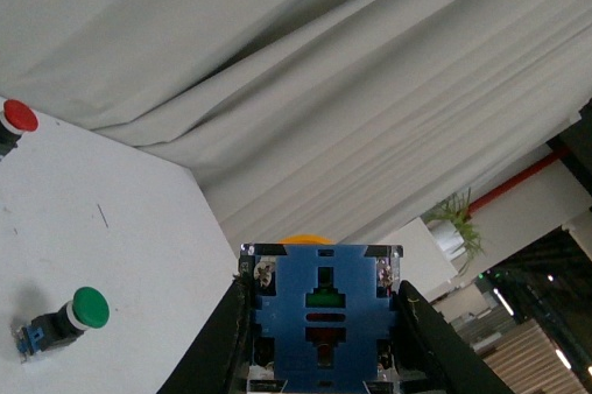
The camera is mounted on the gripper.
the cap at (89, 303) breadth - 3.6 cm.
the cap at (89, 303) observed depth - 38.5 cm.
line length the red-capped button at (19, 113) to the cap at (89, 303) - 20.9 cm.
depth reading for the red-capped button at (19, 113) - 45.8 cm.
